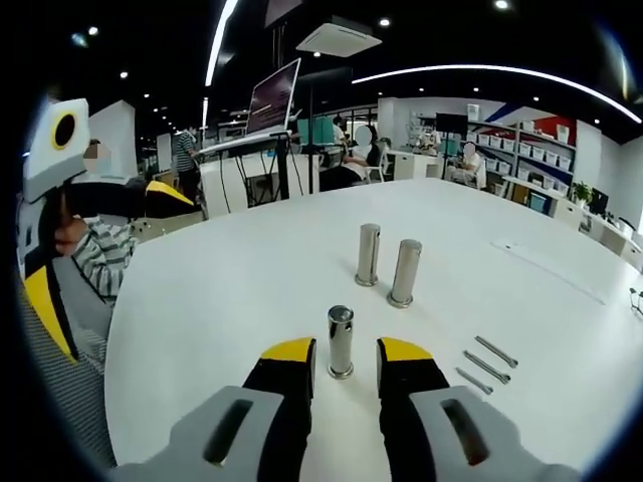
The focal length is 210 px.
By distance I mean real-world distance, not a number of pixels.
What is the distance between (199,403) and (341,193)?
56.7 centimetres

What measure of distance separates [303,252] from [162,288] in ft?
0.669

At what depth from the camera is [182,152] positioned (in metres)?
2.253

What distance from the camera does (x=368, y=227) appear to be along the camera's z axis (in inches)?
8.00

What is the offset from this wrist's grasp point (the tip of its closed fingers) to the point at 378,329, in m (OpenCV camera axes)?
(0.033, 0.010, 0.044)

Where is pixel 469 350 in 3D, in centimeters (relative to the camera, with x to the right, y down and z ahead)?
(11.4, 8.9, 13.7)

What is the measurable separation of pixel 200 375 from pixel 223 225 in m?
0.325

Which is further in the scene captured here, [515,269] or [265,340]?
[515,269]

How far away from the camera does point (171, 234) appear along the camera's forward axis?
0.354 m

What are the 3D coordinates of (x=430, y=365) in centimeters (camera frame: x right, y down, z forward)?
(4.0, 5.0, 7.3)

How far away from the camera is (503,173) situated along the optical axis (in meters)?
3.294

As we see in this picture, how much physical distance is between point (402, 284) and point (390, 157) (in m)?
3.652

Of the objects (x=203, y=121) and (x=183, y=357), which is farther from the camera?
(x=203, y=121)

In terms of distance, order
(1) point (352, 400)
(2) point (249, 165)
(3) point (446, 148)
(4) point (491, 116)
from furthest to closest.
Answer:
(4) point (491, 116) → (3) point (446, 148) → (2) point (249, 165) → (1) point (352, 400)

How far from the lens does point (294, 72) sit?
0.454 meters

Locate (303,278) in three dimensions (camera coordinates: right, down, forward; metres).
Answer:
(-0.035, 0.037, 0.237)

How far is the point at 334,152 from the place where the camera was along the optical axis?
278.5cm

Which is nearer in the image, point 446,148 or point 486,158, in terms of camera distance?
point 446,148

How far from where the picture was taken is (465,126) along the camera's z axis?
2.673 metres

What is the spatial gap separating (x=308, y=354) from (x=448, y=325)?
0.142 metres

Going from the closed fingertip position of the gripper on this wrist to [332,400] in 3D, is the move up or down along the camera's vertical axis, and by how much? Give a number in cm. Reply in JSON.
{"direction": "down", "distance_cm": 4.0}

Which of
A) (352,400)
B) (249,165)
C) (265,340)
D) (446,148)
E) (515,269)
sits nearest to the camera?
(352,400)

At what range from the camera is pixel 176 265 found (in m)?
0.251

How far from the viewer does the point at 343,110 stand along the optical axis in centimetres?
520.2

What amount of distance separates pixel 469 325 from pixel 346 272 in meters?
0.149

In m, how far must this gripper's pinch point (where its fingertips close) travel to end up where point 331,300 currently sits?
0.080

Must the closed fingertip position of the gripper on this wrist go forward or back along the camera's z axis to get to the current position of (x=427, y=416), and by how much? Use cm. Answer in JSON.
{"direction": "back", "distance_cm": 8.1}
